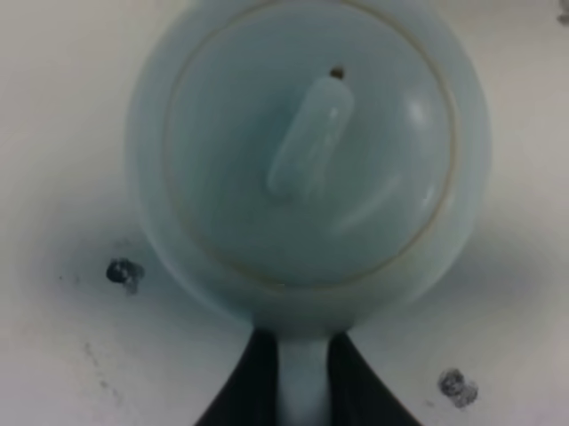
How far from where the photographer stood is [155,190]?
0.518 ft

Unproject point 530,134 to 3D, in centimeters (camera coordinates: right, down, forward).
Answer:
(7.0, -2.4, 15.9)

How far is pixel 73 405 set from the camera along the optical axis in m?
0.176

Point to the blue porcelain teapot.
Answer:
(307, 155)

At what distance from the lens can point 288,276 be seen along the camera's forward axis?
156mm

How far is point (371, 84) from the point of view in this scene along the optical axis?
0.149m

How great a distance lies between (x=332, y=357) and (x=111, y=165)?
0.097 metres

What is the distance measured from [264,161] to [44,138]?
69mm

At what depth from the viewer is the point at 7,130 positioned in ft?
0.541

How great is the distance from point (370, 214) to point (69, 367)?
108mm

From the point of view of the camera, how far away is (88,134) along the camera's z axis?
0.538 feet

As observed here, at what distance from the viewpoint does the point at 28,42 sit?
16.1cm

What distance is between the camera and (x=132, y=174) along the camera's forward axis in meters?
0.161

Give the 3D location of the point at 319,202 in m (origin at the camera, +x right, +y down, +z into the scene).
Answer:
(0.009, -0.004, 0.152)

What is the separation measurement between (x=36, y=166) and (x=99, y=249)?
0.032 m
